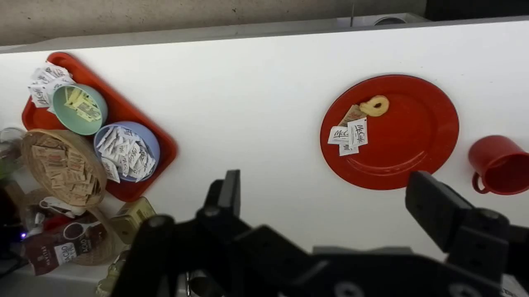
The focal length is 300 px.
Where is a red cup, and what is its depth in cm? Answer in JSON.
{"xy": [489, 148], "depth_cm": 57.1}
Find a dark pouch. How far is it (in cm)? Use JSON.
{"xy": [43, 243], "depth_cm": 87.8}
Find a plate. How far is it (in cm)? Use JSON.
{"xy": [417, 131], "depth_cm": 62.2}
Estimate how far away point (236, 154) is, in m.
0.740
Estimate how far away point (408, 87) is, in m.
0.569
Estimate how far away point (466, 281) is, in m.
0.075
